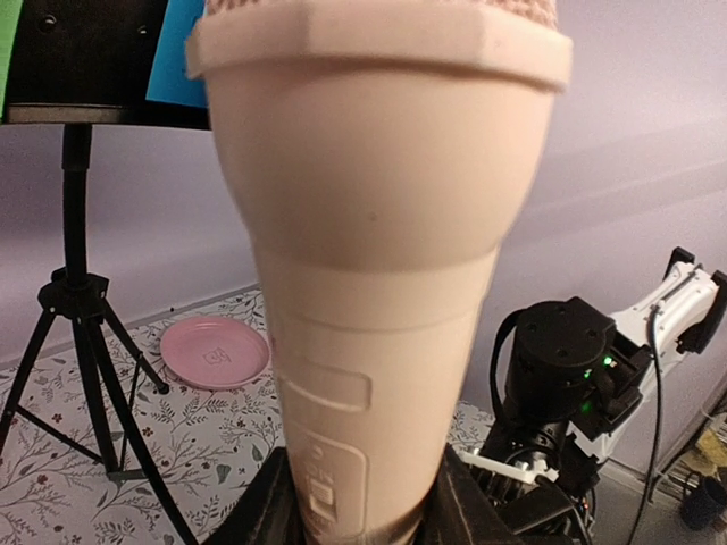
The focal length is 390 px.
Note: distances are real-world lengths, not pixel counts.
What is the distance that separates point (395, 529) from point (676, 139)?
71.6cm

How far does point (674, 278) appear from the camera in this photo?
320 mm

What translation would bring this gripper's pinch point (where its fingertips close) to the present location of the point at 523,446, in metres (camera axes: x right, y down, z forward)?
(0.106, 0.065, 0.126)

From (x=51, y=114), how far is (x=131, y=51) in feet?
0.21

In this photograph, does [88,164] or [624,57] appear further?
[624,57]

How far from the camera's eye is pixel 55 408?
16.51 inches

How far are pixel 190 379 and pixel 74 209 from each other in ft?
1.34

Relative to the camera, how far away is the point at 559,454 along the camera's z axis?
224 mm

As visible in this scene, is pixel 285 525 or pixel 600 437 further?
pixel 600 437

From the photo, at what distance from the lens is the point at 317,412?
0.176 feet

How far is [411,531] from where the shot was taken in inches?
3.03

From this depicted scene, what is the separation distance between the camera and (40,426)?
295mm

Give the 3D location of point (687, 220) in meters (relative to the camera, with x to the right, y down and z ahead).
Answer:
(0.556, -0.080, 0.491)

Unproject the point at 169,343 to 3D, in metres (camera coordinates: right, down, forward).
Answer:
(-0.333, 0.132, 0.614)

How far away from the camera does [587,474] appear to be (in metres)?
0.41

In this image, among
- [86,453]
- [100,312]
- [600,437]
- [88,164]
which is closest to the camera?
[88,164]

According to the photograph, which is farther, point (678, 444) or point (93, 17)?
point (678, 444)

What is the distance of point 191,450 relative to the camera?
0.46 metres

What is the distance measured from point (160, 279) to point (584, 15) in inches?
37.21

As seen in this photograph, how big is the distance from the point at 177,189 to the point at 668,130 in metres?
0.88

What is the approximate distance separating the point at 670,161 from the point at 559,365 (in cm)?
56.2

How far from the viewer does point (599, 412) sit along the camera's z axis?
9.40 inches

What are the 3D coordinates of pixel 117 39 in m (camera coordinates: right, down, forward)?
(-0.149, -0.140, 0.177)

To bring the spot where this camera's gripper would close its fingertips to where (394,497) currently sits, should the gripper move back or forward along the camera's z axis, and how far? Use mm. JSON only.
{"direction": "back", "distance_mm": 30}

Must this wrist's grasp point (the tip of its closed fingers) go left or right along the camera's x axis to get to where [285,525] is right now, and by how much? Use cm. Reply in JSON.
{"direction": "left", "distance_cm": 1.7}

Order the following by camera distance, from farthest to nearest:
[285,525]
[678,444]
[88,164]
[678,444], [88,164], [285,525]

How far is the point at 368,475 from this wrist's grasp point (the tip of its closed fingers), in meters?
0.04
